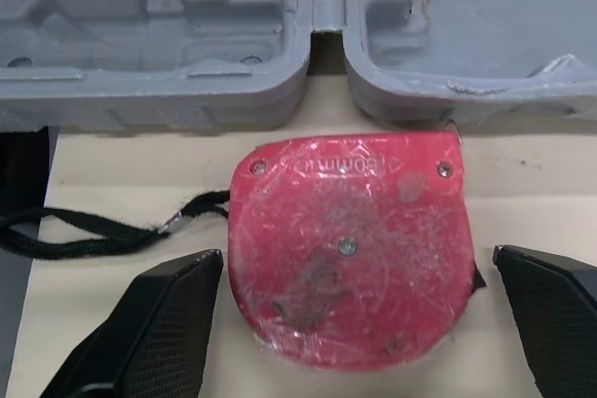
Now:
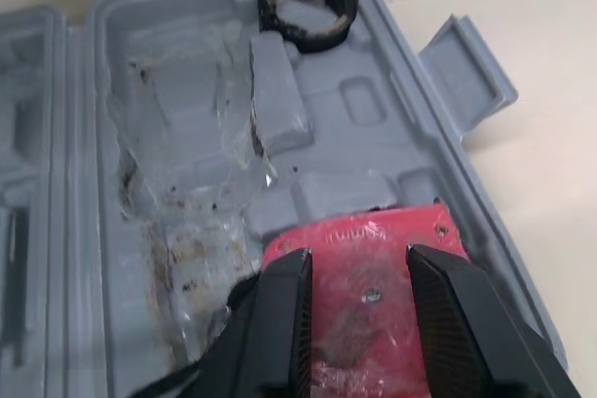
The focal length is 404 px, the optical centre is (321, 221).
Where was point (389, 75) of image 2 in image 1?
out of view
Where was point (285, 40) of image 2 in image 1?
out of view
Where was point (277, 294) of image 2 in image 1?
on the gripper
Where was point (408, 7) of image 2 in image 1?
out of view
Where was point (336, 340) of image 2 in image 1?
moved
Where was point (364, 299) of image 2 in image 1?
moved
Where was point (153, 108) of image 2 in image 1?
out of view
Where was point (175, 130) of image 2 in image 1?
out of view
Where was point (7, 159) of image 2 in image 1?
out of view
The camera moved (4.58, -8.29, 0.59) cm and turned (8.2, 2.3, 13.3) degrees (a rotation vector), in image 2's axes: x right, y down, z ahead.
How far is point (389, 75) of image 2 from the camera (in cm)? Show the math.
In image 1: out of view, so can't triangulate
Depth by eye ≈ 15.6 cm
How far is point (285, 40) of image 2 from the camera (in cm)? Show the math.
In image 1: out of view, so can't triangulate
Depth by eye ≈ 16.7 cm
